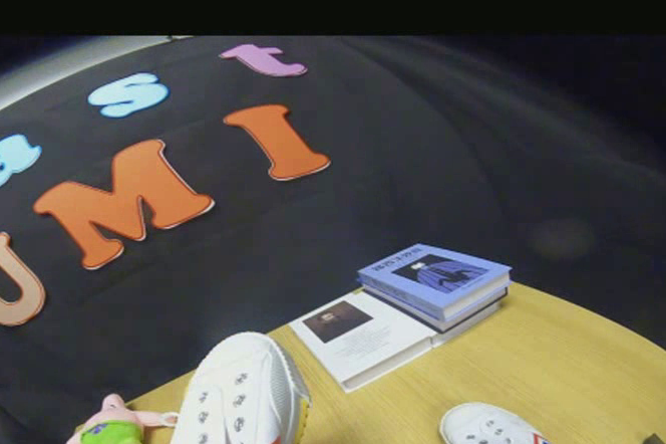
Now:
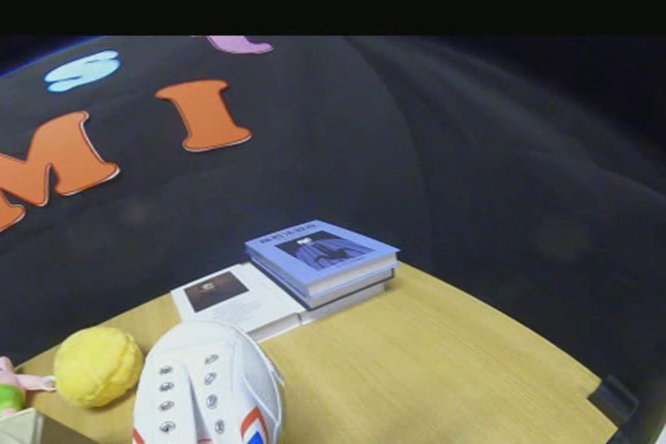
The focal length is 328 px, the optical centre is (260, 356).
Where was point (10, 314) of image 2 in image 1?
[114, 352]
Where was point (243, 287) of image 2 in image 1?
[365, 315]
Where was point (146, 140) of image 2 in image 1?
[232, 169]
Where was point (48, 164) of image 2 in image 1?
[138, 196]
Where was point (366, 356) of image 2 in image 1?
[503, 370]
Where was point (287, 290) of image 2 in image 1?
[413, 315]
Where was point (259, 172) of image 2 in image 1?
[352, 199]
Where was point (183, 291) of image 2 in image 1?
[302, 323]
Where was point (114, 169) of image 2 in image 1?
[209, 201]
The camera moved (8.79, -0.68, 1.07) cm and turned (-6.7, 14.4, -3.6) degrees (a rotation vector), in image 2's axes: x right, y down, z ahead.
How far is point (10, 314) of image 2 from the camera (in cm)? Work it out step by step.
Match in image 1: (114, 352)
Lens distortion: too large to triangulate
Estimated depth ≈ 72.4 cm
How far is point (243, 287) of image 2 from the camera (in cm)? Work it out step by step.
Match in image 1: (365, 315)
Lens distortion: too large to triangulate
Estimated depth ≈ 60.0 cm
